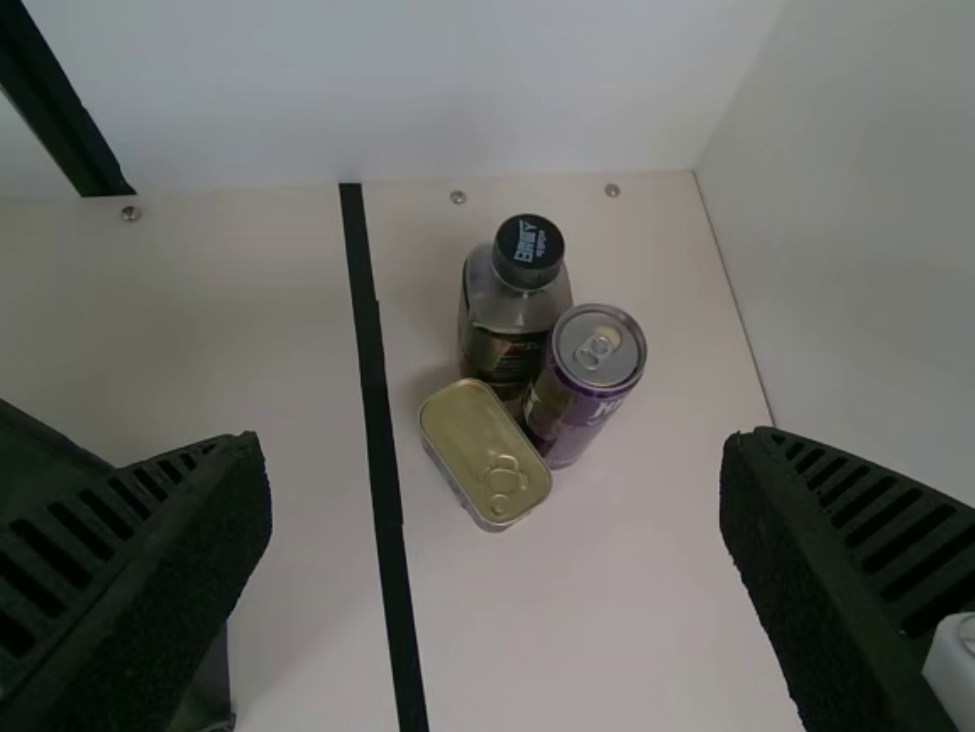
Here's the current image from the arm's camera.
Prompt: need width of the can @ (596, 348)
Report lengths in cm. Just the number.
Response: 5.2

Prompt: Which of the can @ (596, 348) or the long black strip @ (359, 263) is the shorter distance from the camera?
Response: can

